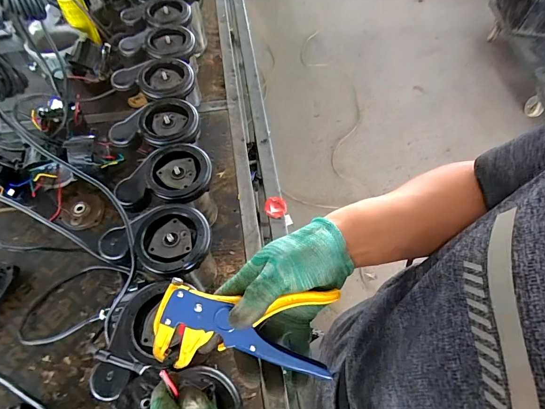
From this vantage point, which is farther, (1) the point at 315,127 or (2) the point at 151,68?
(1) the point at 315,127

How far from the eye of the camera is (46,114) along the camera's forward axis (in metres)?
0.78

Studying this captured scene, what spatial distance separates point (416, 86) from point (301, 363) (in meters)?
2.24

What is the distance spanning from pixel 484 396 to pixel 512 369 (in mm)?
30

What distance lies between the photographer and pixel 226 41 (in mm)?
984

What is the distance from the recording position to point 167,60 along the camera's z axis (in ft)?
2.32

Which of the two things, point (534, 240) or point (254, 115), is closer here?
point (534, 240)

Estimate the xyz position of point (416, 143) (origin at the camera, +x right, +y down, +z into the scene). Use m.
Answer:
(0.818, -0.348, 1.843)

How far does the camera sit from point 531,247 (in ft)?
0.69

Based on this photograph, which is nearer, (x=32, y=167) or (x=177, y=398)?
(x=177, y=398)

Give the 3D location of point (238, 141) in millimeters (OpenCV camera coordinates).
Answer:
(-85, -159, 831)

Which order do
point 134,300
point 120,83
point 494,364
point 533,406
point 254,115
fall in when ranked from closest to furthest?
1. point 533,406
2. point 494,364
3. point 134,300
4. point 120,83
5. point 254,115

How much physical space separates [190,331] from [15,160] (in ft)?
2.26

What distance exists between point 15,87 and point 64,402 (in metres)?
0.51

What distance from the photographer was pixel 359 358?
375mm

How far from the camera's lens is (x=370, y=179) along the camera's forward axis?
1750 mm

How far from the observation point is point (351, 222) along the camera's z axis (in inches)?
13.05

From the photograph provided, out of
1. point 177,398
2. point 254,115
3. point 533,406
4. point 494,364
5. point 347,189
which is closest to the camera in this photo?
point 533,406

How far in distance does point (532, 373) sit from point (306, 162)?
61.68 inches

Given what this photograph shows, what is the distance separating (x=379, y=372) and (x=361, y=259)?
0.363 ft

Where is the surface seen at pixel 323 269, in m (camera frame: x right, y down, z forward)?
(0.047, 0.059, 0.296)

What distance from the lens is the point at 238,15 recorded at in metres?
1.06

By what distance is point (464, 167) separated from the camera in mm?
391
